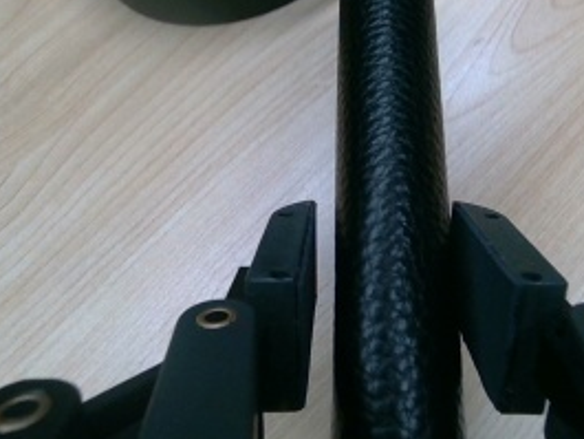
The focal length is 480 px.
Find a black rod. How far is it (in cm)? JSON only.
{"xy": [397, 347], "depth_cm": 8.3}
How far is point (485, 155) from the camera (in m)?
0.185
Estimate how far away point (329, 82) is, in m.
0.208
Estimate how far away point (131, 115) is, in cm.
21.5
